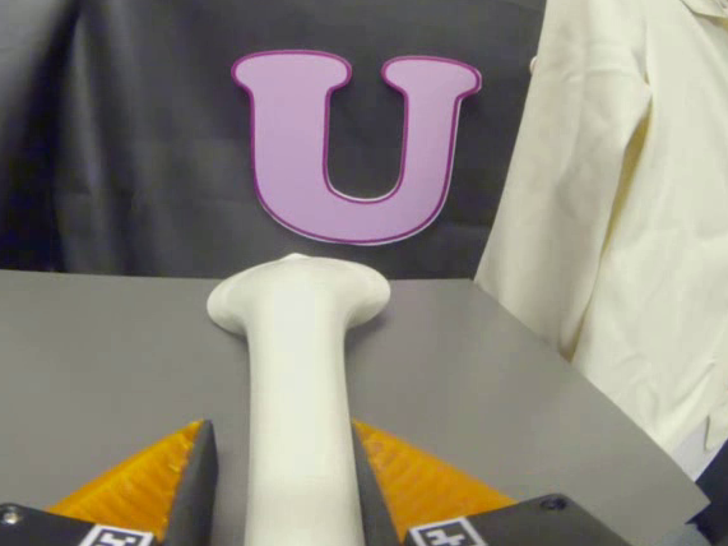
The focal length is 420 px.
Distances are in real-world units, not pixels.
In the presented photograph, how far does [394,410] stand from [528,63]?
1.839 feet

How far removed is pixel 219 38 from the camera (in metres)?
0.451

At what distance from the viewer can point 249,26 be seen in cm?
44.7

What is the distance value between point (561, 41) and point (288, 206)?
44.4 cm

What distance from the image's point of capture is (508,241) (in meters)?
0.304

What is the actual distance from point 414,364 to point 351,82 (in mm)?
442

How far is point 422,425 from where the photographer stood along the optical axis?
170mm

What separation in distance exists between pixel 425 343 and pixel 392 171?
371 millimetres

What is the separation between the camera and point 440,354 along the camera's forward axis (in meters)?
0.230

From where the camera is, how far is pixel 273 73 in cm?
48.5

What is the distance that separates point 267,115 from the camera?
514 millimetres

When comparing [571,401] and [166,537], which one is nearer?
[166,537]

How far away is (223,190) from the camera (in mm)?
556

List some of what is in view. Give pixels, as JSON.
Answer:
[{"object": "cream shirt", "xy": [657, 202]}]

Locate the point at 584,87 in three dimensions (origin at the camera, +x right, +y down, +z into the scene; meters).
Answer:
(0.140, -0.122, 0.203)

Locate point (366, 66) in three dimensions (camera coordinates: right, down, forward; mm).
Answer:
(15, -307, 488)

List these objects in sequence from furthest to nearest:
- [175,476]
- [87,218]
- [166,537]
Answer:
1. [87,218]
2. [175,476]
3. [166,537]

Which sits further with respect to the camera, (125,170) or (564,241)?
(125,170)
